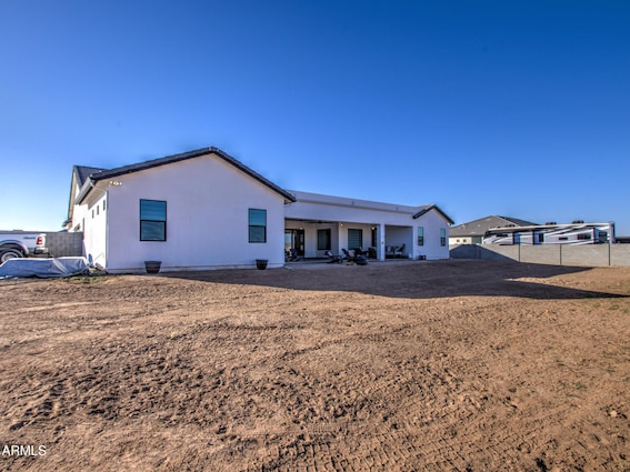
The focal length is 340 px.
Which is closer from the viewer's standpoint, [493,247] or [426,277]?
[426,277]

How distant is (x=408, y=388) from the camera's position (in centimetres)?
344

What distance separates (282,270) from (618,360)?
37.3 feet

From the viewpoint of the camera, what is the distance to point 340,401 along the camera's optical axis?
3.13 meters

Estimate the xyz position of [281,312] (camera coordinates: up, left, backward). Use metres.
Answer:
(-1.54, 0.66, -6.81)

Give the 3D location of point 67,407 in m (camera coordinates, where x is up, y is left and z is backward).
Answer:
(-1.45, 2.09, -2.93)

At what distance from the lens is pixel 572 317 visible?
6.94 m

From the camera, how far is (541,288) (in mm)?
11430

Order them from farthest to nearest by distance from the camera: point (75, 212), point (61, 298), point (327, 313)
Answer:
point (75, 212), point (61, 298), point (327, 313)

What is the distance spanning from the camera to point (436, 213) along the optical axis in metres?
26.9

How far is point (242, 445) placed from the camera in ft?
8.01

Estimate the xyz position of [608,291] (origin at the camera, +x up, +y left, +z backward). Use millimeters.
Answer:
(-1835, -9677, -10943)

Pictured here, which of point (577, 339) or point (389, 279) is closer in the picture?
point (577, 339)

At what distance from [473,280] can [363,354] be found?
1071 cm

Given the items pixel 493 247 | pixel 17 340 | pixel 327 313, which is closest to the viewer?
pixel 17 340

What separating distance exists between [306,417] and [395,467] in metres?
0.86

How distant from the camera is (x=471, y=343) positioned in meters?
4.96

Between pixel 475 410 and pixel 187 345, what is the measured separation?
11.6 feet

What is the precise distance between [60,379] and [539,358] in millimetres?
5574

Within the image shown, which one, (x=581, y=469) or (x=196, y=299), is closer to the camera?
(x=581, y=469)

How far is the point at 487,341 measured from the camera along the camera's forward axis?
5083 millimetres

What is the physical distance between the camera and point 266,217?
1495cm

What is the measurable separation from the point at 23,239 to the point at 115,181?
7742 millimetres
